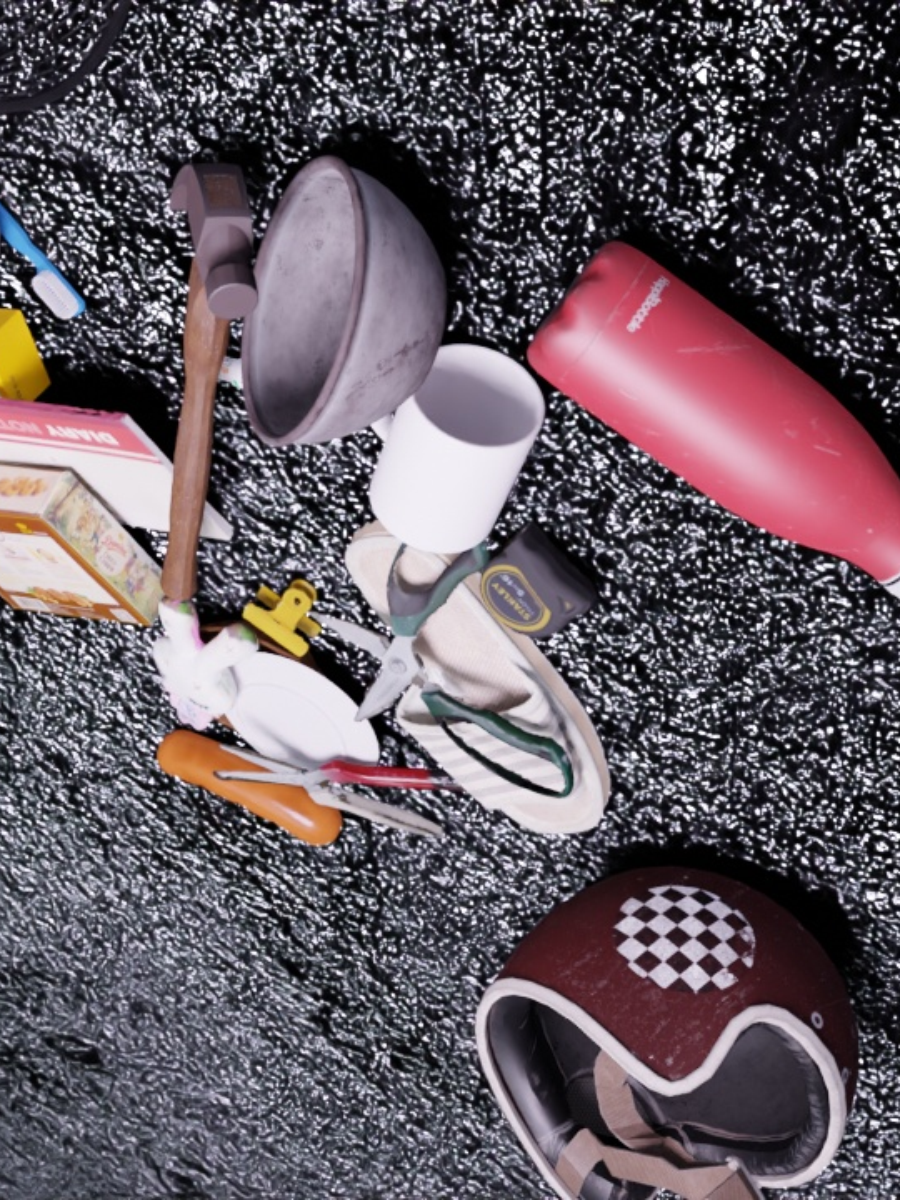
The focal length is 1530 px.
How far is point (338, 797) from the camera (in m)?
1.111
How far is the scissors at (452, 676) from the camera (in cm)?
94.1
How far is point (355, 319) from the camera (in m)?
0.746
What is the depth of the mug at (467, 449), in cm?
84.1
